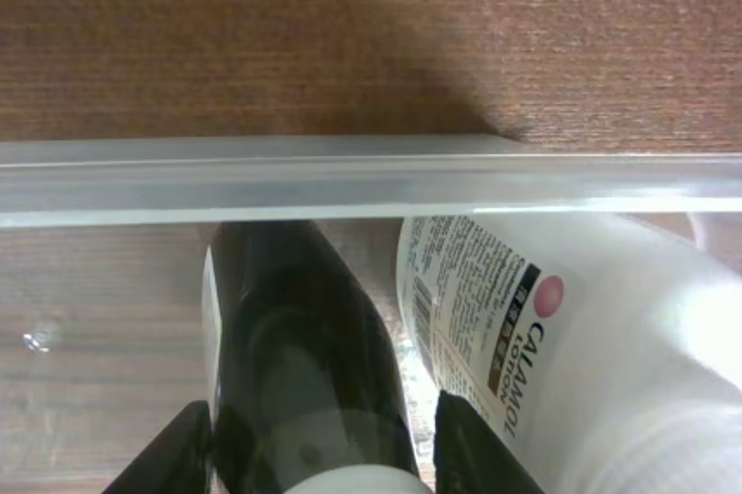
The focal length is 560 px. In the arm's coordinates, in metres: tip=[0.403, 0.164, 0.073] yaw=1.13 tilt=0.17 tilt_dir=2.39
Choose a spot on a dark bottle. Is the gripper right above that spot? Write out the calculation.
Dark bottle: pixel (309, 403)
Spot straight below the gripper: (289, 269)
Offset right in the picture ≈ 0.001 m
Offset up in the picture ≈ 0.010 m (measured parallel to the ground, though from here the point appears below the landing spot)
Picture right, in the arm's axes = (cos(yaw), sin(yaw)) = (cos(1.13), sin(1.13)) = (0.427, 0.904)
Picture up, in the arm's axes = (-sin(yaw), cos(yaw)) = (-0.904, 0.427)
Move = offset right × picture right + offset up × picture up = 0.001 × (0.427, 0.904) + 0.010 × (-0.904, 0.427) = (-0.009, 0.005) m
Target = tip + move = (0.403, 0.164) + (-0.009, 0.005) = (0.394, 0.169) m
Length of the move = √((-0.009)² + 0.005²) = 0.010 m
Lined up (within 0.02 m)? 0.010 < 0.02, so yes
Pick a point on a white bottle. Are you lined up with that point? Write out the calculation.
White bottle: pixel (597, 333)
Spot straight below the gripper: (289, 269)
Offset right in the picture ≈ 0.039 m
Offset up in the picture ≈ 0.025 m (measured parallel to the ground, though from here the point appears below the landing spot)
Picture right, in the arm's axes = (cos(yaw), sin(yaw)) = (cos(1.13), sin(1.13)) = (0.427, 0.904)
Picture up, in the arm's axes = (-sin(yaw), cos(yaw)) = (-0.904, 0.427)
Move = offset right × picture right + offset up × picture up = 0.039 × (0.427, 0.904) + 0.025 × (-0.904, 0.427) = (-0.006, 0.046) m
Target = tip + move = (0.403, 0.164) + (-0.006, 0.046) = (0.397, 0.210) m
Length of the move = √((-0.006)² + 0.046²) = 0.046 m
Lined up (within 0.02 m)? 0.046 ≥ 0.02, so no
